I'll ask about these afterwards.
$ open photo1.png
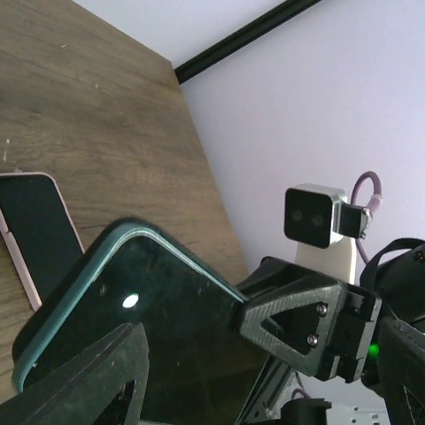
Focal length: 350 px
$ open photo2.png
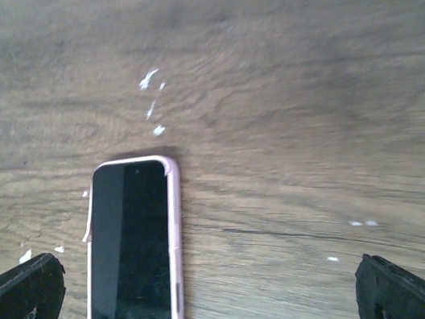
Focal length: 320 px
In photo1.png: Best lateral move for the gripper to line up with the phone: left.
